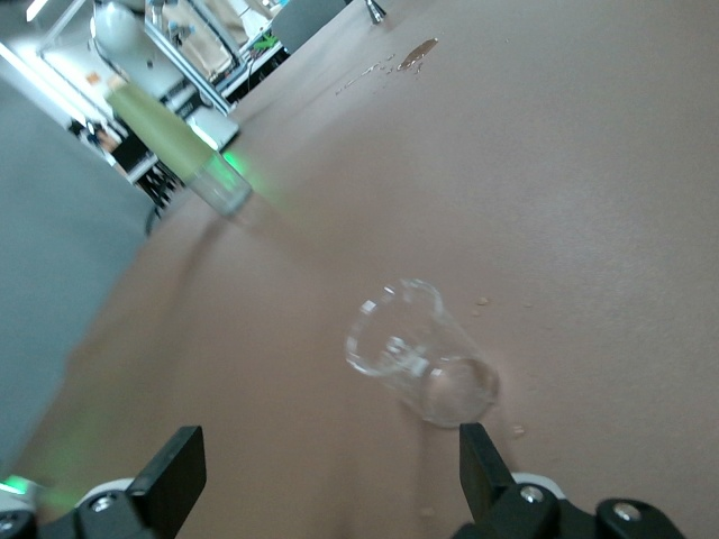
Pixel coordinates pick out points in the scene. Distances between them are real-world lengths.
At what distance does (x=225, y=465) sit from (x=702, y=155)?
35.4 centimetres

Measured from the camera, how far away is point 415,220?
36.1 cm

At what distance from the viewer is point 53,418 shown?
2.053 feet

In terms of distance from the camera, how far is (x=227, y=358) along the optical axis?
0.410 meters

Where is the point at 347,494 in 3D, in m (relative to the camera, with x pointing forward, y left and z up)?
(0.231, 0.008, -0.119)

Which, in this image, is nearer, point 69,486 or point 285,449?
point 285,449

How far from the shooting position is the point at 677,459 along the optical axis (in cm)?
15.5

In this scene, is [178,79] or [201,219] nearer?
[201,219]

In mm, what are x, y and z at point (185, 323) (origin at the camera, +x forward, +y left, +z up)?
(534, 217, -65)

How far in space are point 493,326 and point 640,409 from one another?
0.274 ft

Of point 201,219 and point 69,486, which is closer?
point 69,486

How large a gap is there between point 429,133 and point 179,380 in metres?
0.365

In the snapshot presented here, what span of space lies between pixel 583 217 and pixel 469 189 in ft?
0.348

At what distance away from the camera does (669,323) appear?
186mm

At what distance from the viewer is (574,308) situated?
219 mm

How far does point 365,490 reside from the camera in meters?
0.227

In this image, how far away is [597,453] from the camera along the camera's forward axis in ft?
0.564
